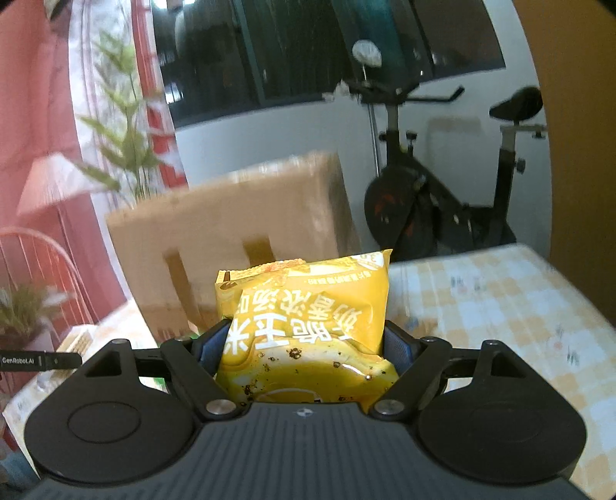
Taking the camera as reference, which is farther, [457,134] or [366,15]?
[366,15]

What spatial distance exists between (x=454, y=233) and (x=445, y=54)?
967mm

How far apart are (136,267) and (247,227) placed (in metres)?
0.179

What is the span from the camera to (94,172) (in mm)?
588

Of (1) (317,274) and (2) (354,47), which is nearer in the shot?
(1) (317,274)

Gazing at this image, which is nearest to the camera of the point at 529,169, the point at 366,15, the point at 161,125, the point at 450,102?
the point at 161,125

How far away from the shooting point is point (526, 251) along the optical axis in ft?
1.358

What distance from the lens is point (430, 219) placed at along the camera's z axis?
1.220 m

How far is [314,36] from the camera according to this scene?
1480mm

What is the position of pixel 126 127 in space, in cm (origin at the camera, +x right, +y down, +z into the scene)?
(-52.7, -37.7, 68.0)

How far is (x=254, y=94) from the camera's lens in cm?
138.6

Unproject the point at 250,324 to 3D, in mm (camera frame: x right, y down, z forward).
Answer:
(-19, 25, 100)

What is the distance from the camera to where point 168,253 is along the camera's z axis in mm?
301

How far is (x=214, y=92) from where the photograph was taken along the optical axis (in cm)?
130.8

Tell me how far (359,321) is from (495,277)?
38.3 cm

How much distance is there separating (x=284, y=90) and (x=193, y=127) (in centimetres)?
62.7

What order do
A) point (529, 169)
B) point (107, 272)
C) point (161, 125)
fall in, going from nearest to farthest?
point (107, 272) → point (161, 125) → point (529, 169)

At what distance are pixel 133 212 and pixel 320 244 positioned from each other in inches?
8.82

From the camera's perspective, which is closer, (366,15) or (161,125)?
(161,125)

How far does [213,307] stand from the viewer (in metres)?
0.311

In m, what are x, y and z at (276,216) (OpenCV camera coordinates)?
(-0.024, -0.033, 0.253)

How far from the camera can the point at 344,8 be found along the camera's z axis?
56.68 inches

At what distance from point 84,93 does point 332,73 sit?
1.492m
